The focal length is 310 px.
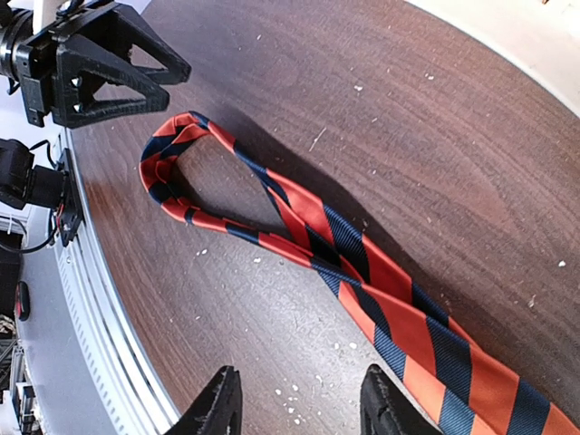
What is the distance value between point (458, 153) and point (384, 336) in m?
0.105

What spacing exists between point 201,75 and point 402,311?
0.273 m

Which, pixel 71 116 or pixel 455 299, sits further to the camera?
pixel 71 116

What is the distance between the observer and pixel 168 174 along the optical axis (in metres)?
0.262

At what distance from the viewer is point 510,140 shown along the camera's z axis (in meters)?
0.136

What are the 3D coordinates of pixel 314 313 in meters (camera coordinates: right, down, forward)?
(0.011, 0.057, 0.175)

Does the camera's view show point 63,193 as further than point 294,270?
Yes

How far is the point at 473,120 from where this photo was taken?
148 mm

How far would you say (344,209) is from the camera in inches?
7.00

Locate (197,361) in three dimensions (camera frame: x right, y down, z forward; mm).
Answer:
(-76, 113, 213)

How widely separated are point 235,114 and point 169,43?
0.202 m

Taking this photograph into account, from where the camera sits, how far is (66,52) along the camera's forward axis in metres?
0.124

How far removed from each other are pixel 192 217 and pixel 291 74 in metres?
0.128

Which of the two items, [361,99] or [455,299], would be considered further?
[361,99]

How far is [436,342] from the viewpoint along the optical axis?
118 mm

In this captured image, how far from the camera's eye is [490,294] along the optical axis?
12.9 cm

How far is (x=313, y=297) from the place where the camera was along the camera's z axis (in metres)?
0.177
